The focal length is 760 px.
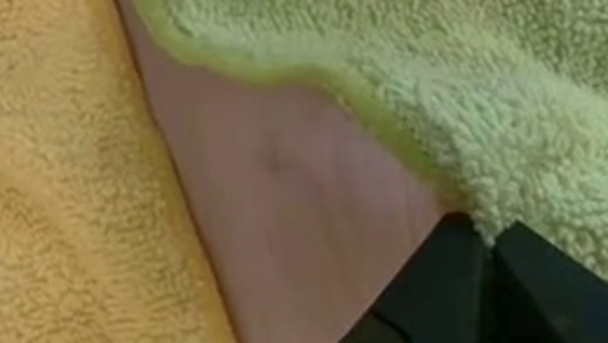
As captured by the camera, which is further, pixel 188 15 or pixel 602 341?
pixel 188 15

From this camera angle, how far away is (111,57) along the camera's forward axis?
180mm

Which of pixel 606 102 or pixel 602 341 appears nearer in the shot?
pixel 602 341

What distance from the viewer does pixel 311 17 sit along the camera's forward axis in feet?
0.54

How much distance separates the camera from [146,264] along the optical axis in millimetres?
178

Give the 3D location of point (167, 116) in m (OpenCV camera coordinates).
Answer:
(-0.030, -0.013, 0.178)

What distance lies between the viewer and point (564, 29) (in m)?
0.15

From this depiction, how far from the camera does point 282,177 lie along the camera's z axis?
17.2 cm

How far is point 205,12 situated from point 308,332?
0.240ft

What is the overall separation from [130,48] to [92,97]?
0.01 meters

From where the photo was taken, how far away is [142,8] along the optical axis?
0.17 meters

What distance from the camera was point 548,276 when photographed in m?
0.08

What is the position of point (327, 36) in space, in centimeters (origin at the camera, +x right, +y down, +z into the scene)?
(0.5, -2.9, 16.2)

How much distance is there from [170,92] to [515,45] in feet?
0.26

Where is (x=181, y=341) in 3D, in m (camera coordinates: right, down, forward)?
(-0.026, 0.037, 0.178)

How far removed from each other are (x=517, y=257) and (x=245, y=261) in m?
0.10

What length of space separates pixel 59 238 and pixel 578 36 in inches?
4.86

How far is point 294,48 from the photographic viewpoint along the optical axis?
0.16 meters

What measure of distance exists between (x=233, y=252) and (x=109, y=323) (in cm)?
3.2

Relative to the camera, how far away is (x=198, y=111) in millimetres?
176
